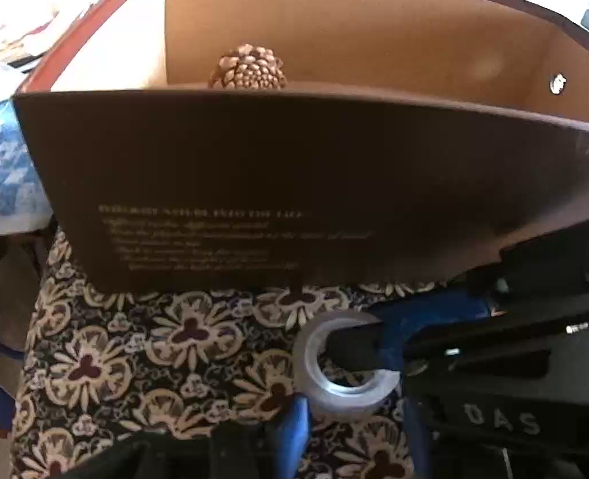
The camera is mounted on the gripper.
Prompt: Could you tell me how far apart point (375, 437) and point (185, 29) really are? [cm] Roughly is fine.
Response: 29 centimeters or so.

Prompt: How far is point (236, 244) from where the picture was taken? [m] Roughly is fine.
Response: Looks like 0.17 meters.

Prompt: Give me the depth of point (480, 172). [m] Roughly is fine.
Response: I'd estimate 0.14 meters.

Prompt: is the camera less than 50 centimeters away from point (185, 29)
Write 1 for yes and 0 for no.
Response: 1

